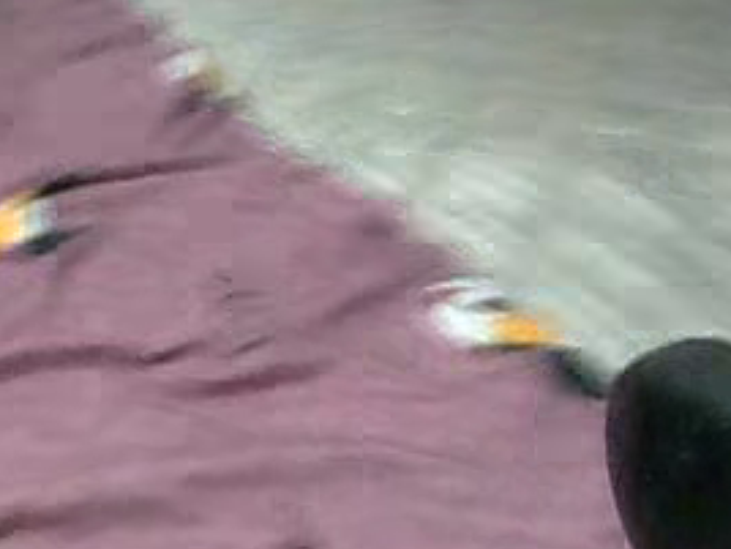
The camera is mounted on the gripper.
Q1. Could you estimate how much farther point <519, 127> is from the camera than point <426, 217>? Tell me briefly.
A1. Around 16.4 cm deeper.

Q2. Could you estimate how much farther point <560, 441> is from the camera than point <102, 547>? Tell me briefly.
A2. Around 9.5 cm deeper.

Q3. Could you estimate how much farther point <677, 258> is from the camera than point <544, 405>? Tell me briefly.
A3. Around 20.8 cm deeper.

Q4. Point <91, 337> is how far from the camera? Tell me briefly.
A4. Close to 59.2 cm.

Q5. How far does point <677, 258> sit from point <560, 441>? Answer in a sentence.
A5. I'd say 27.6 cm.

